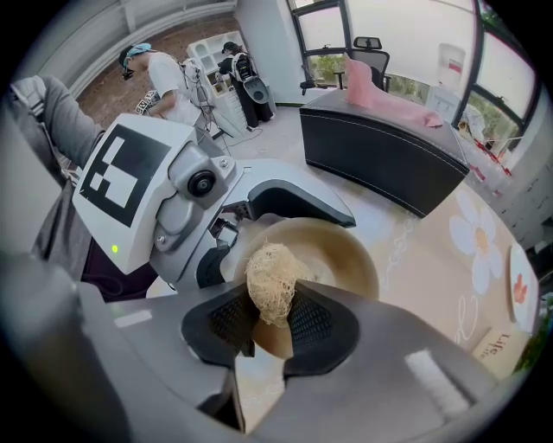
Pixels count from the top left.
The distance between the lens and pixel (x=333, y=170) is 18.7 cm.
Pixel (x=272, y=312) lies at roughly 8.6 cm from the camera.
The straight-line distance between pixel (x=272, y=312) and the tissue box near (x=390, y=159) is 19.0 cm.
When the tissue box near (x=390, y=159) and pixel (x=271, y=147) are compared by distance to the camera, the closer is the tissue box near (x=390, y=159).
The camera is separated from pixel (x=345, y=205) by 10.2 cm.
